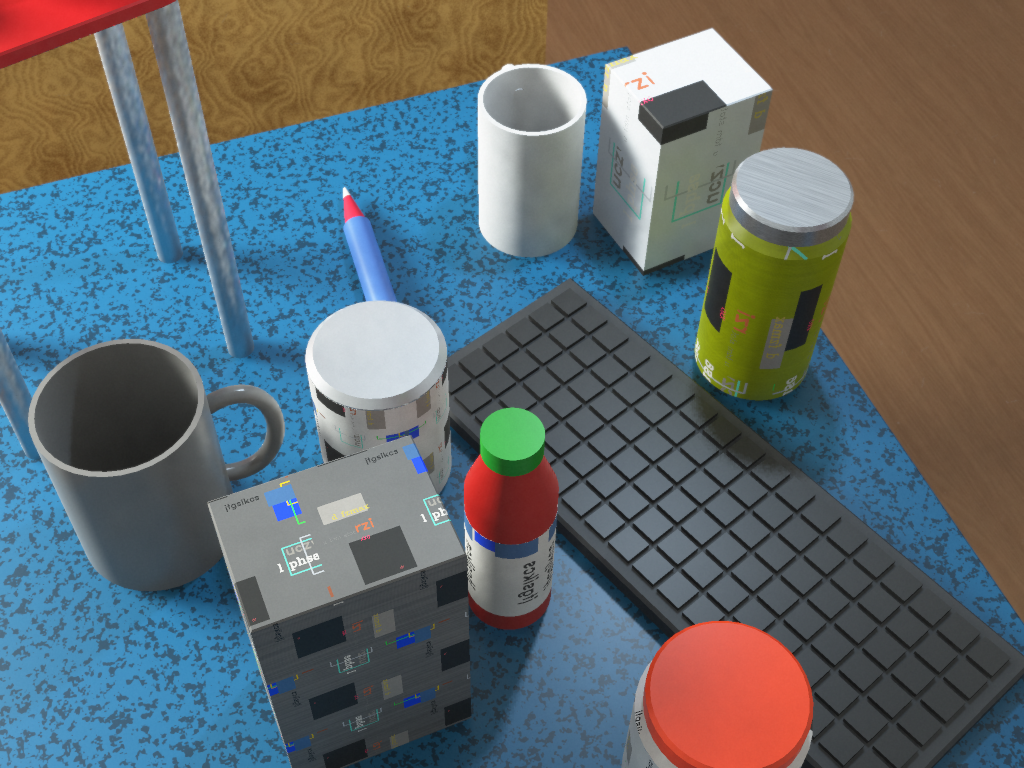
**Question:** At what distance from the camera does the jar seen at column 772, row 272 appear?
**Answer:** 0.714 m

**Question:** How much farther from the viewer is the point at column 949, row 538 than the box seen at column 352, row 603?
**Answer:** 0.208 m

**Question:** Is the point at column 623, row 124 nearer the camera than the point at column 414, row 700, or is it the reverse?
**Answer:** the point at column 414, row 700

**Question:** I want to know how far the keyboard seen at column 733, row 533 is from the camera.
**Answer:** 0.732 m

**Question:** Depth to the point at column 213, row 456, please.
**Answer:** 0.687 m

